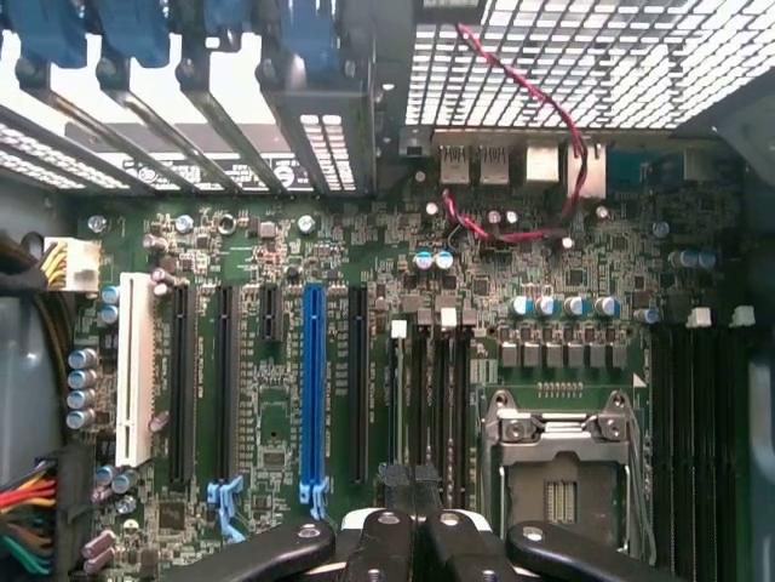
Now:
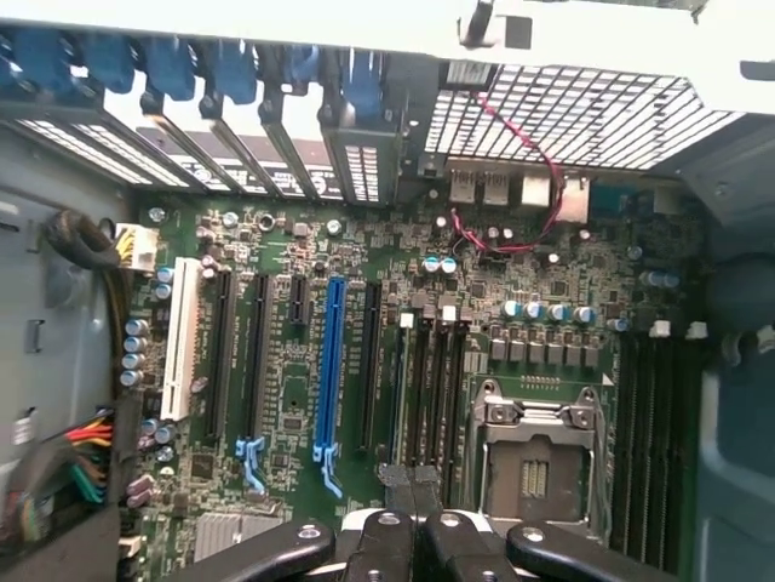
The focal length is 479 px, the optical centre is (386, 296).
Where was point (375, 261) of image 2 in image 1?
[358, 261]
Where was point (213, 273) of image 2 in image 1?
[167, 288]
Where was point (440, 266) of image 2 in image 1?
[434, 261]
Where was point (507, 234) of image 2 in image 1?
[511, 218]
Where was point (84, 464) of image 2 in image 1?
[18, 533]
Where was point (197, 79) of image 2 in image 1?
[91, 37]
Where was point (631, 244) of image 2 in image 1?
[656, 220]
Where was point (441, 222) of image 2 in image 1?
[432, 209]
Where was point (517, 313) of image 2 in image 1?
[528, 310]
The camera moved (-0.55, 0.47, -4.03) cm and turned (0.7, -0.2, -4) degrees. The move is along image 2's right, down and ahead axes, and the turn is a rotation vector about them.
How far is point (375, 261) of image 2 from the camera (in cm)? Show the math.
Match in image 1: (358, 261)
Lens distortion: small
With the camera's turn undone = (358, 261) rotated by (-0.7, 0.2, 4) degrees = (362, 265)
Parallax in x = 362 − 375 = -13 px
Pixels from centre = 362 − 386 = -24 px
Depth = (focal length × move right − pixels from centre × move ahead) / parallax = (479 × (-0.55) − (-24) × (-4.03)) / (-13) = (-263.45 − 96.72) / (-13) = -360.17 / (-13) = 27.7 cm
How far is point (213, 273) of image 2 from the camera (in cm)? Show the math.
Match in image 1: (167, 288)
Lens distortion: small
With the camera's turn undone = (167, 288) rotated by (-0.7, 0.2, 4) degrees = (170, 279)
Parallax in x = 170 − 213 = -43 px
Pixels from centre = 170 − 386 = -216 px
Depth = (focal length × move right − pixels from centre × move ahead) / parallax = (479 × (-0.55) − (-216) × (-4.03)) / (-43) = (-263.45 − 870.48) / (-43) = -1133.93 / (-43) = 26.4 cm
